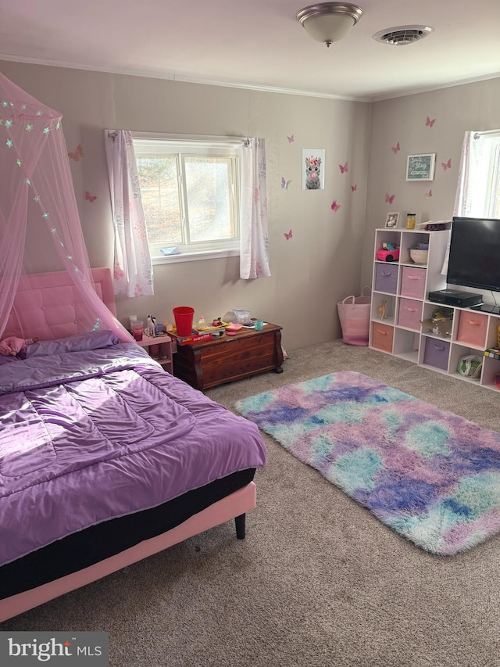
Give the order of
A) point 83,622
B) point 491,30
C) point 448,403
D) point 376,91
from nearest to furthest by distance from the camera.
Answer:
point 83,622 < point 491,30 < point 448,403 < point 376,91

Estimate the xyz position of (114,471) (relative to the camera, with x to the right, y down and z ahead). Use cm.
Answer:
(-57, 58, 204)

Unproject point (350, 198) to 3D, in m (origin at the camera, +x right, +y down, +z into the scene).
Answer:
(1.12, -1.51, 5.42)

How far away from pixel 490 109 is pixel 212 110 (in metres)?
2.41

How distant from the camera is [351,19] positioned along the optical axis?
256cm

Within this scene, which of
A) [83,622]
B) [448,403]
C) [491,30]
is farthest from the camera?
[448,403]

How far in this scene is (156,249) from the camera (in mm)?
4336

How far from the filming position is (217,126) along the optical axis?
14.2ft

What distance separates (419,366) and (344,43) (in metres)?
2.92

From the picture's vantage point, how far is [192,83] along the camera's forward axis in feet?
13.5

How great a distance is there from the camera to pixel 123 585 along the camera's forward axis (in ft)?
7.17

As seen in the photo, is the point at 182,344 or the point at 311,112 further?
the point at 311,112

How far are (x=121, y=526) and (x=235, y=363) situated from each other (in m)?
2.41

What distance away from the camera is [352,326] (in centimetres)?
540

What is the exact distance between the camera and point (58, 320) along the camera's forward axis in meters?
3.52

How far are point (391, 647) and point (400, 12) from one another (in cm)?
302

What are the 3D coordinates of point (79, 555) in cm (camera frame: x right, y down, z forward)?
(-68, 88, 192)

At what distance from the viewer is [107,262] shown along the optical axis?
4004 mm

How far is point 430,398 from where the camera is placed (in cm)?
401

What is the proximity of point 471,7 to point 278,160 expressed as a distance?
2445 millimetres

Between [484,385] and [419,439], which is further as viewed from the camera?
[484,385]

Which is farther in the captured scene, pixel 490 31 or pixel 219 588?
pixel 490 31

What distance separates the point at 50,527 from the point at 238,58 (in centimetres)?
324
